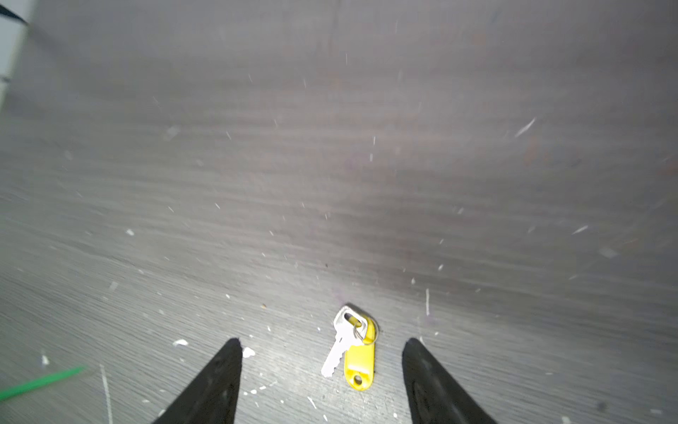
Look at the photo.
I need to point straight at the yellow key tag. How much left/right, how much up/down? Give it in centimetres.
Just 2.8 centimetres right and 7.9 centimetres down.
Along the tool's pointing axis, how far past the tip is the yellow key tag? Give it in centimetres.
Approximately 5.0 centimetres.
